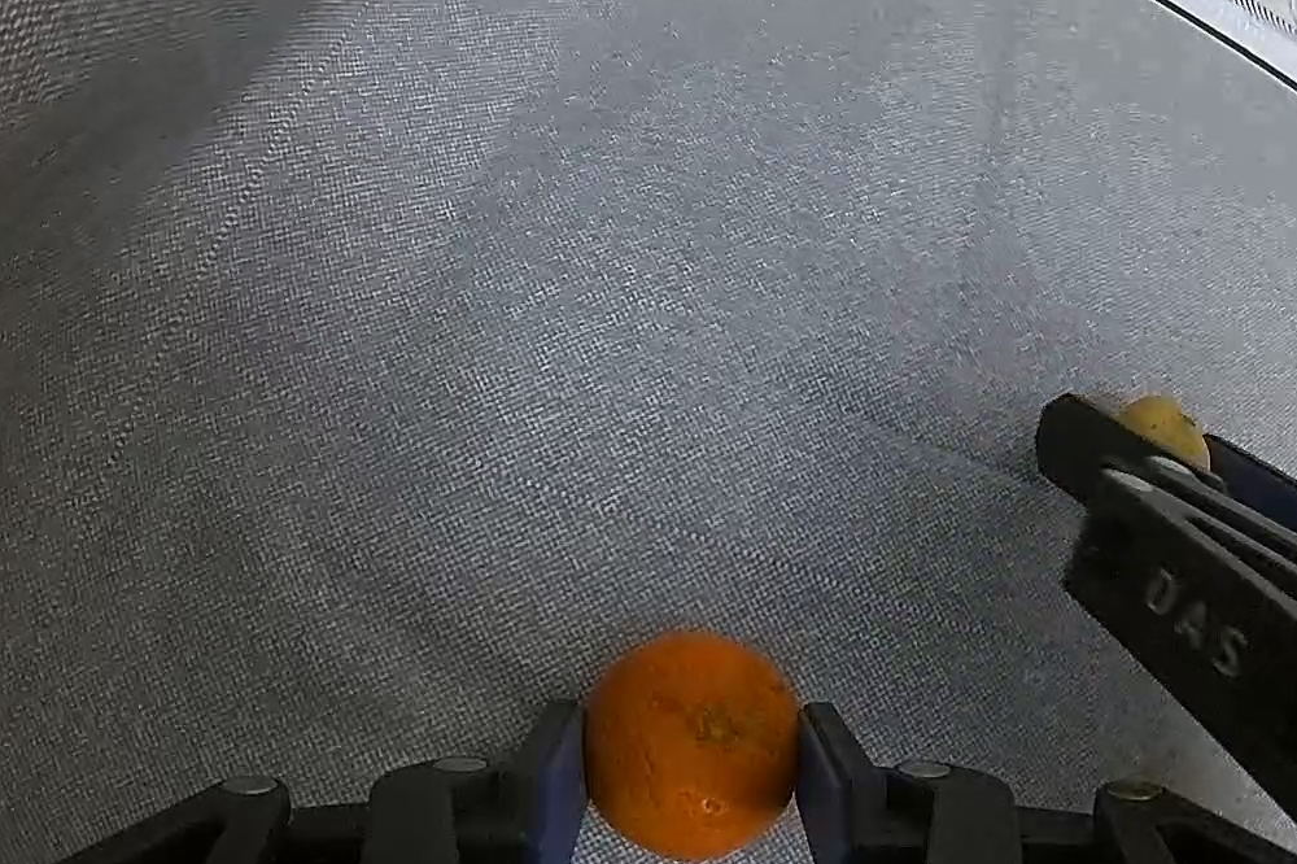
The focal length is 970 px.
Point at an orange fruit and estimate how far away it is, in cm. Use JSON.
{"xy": [693, 716], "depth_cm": 14.5}
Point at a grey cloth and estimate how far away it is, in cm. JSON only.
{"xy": [332, 213], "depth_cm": 19.7}
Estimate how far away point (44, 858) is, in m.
0.15
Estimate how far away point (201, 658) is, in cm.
16.6
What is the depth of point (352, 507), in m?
0.18
